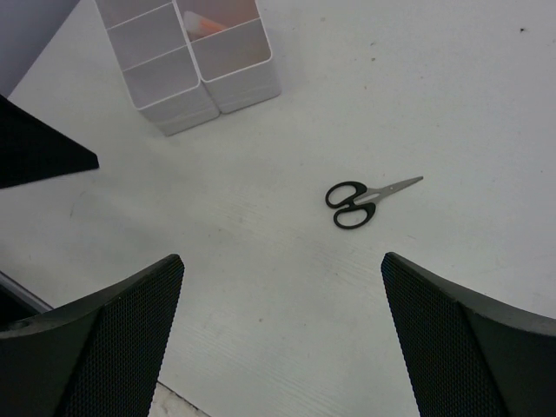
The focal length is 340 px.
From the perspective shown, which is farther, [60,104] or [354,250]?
[60,104]

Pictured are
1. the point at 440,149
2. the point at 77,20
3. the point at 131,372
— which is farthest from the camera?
the point at 77,20

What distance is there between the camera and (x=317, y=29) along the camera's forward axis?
1.654ft

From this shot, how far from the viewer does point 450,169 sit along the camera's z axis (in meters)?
0.40

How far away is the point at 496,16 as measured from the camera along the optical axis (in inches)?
17.76

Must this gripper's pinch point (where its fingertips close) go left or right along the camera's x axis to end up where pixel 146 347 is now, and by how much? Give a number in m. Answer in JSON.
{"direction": "left", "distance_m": 0.044}

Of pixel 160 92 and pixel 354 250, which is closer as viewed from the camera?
pixel 354 250

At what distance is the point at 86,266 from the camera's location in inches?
17.91

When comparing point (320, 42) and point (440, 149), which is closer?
point (440, 149)

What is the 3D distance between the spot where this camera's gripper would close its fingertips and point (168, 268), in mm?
47

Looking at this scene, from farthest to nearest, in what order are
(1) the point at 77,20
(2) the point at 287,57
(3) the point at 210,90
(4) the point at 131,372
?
(1) the point at 77,20 → (2) the point at 287,57 → (3) the point at 210,90 → (4) the point at 131,372

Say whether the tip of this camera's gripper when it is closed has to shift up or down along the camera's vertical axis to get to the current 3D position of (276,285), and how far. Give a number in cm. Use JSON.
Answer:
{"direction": "down", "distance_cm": 6.5}

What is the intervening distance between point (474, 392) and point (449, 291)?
2.8 centimetres

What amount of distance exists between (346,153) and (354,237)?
0.360ft

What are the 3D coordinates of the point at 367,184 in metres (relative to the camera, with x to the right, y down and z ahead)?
(0.099, -0.035, 0.414)

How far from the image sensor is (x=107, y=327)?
87 millimetres

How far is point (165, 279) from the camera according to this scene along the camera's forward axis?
12.9 cm

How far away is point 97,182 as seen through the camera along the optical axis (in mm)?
495

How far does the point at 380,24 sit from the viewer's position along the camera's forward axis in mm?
485

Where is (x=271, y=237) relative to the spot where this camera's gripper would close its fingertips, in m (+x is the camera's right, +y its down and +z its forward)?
(-0.015, 0.011, 0.267)

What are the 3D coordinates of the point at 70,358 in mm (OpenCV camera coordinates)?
(-46, 31, 73)

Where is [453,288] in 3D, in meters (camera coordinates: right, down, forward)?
(0.050, 0.022, 0.100)

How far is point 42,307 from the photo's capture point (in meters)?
0.44

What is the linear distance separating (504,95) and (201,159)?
1.299ft

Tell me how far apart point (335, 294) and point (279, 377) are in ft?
0.35

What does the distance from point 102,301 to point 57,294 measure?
17.58 inches

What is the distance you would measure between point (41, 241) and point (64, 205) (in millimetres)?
60
